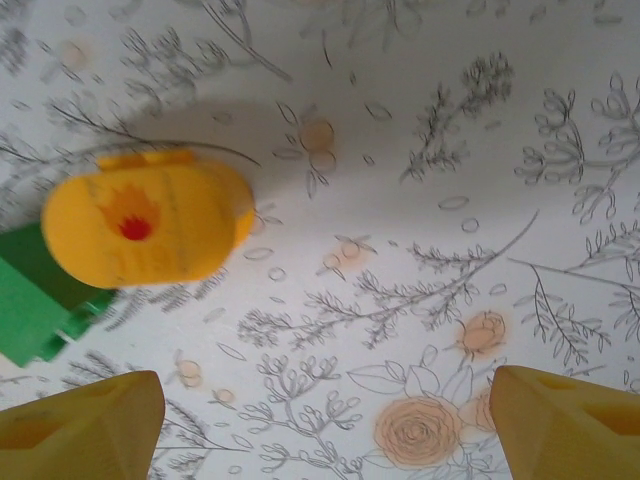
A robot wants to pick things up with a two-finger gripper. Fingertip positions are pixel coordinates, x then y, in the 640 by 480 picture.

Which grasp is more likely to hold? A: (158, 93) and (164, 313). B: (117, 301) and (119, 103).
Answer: A

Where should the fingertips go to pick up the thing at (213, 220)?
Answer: [[156, 120], [178, 291]]

